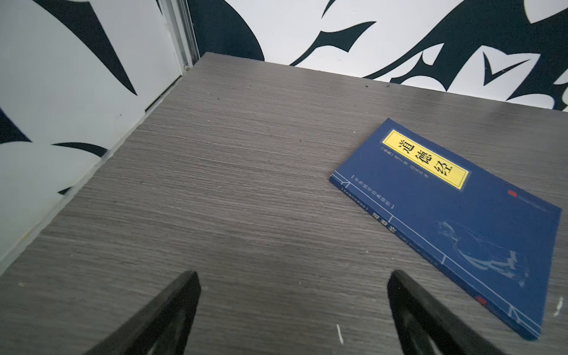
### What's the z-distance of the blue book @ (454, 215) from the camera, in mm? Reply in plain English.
The distance between the camera and the blue book @ (454, 215) comes out to 192 millimeters.

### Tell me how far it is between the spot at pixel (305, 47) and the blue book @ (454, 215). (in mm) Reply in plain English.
Measured point to point, the spot at pixel (305, 47) and the blue book @ (454, 215) are 358 millimeters apart.

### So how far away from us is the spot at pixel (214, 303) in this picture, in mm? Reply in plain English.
The spot at pixel (214, 303) lies at roughly 141 millimeters from the camera.

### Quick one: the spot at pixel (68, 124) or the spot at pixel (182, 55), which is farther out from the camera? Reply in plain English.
Of the pair the spot at pixel (182, 55) and the spot at pixel (68, 124), the one farther out is the spot at pixel (182, 55).

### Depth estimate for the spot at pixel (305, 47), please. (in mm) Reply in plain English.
From the lens, the spot at pixel (305, 47) is about 392 millimeters away.

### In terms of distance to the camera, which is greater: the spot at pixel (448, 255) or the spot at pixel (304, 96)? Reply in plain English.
Of the pair the spot at pixel (448, 255) and the spot at pixel (304, 96), the one farther out is the spot at pixel (304, 96).

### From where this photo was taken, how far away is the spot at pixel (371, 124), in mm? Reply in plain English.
From where the picture was taken, the spot at pixel (371, 124) is about 293 millimeters away.

